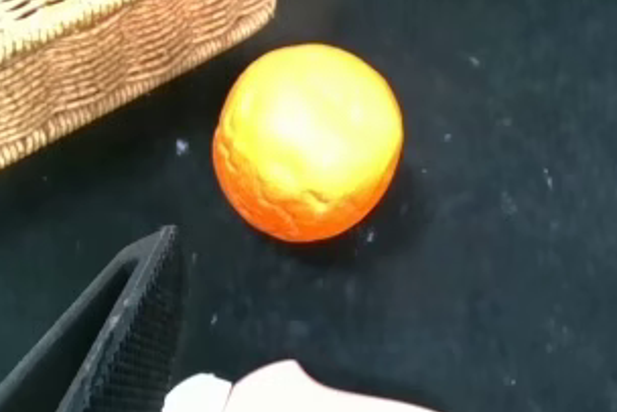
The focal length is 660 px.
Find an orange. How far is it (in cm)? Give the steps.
Position in the image: (309, 132)
Endpoints: (263, 230), (350, 56)
Apparent size = √((350 - 263)² + (230 - 56)²) = 195 px
True size ≈ 7.3 cm
Distance from the camera = focal length × true size / apparent size = 660 × 7.3 / 195 = 24.7 cm
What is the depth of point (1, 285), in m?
0.247
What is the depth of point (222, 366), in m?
0.258
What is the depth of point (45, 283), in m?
0.251
